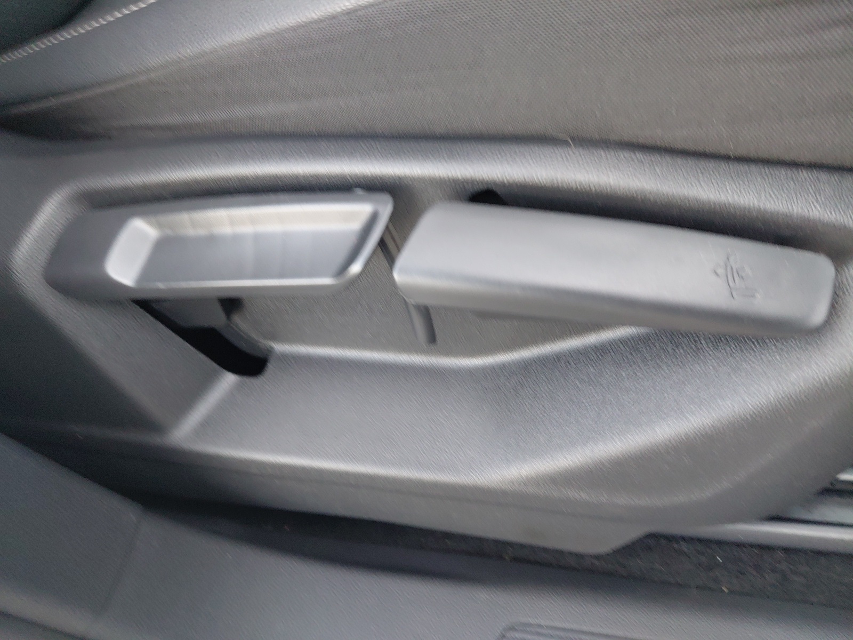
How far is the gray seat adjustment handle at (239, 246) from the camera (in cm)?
27.2
